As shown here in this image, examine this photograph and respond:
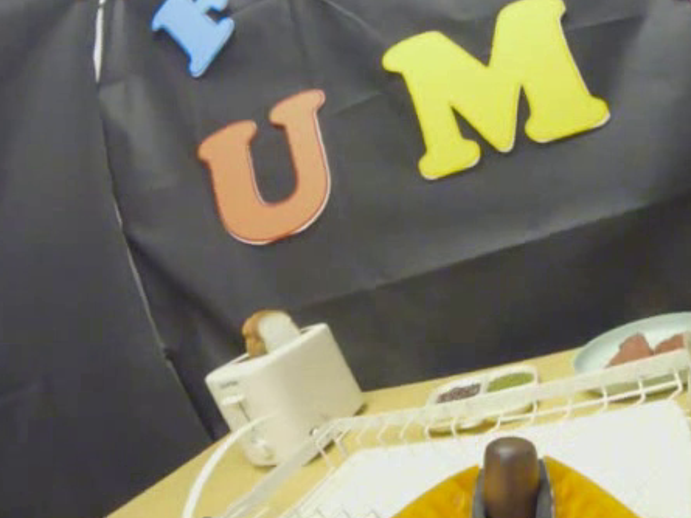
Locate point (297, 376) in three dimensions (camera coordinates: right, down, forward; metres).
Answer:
(-0.071, 0.176, 0.657)

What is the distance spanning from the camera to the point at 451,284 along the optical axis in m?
0.888

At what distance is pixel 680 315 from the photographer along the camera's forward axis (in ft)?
1.891

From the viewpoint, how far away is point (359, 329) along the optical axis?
97.7 centimetres

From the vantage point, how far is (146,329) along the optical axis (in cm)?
118.6

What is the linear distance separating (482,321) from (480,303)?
40mm

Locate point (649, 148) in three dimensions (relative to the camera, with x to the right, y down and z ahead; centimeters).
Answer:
(49.3, -22.2, 70.3)

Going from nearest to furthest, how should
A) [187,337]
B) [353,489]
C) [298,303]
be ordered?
[353,489] < [298,303] < [187,337]

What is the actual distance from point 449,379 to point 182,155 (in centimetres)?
81.2

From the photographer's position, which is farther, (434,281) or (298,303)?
(298,303)

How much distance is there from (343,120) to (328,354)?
0.503 metres

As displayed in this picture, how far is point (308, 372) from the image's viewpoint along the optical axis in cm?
67.7

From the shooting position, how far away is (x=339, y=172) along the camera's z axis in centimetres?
95.1

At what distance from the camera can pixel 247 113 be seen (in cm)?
102.3

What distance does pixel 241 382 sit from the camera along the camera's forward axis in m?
0.623

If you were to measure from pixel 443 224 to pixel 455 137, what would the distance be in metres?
0.181

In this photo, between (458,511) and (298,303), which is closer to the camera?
(458,511)

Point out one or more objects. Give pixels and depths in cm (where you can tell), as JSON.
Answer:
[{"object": "white wire dish rack", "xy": [609, 459]}, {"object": "toaster", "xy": [283, 383], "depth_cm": 63.0}]
